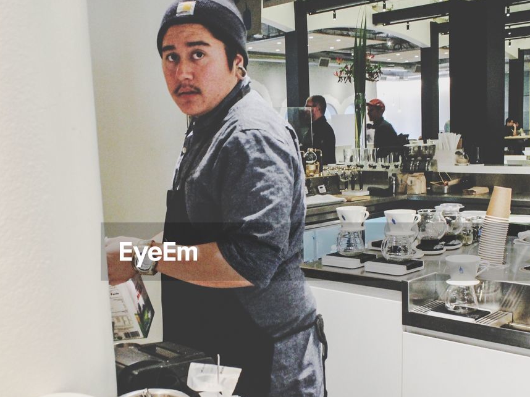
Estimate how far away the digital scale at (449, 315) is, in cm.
243.9
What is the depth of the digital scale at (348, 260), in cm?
287.9
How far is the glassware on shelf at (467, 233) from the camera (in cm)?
345.5
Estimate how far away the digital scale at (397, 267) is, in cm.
267.6
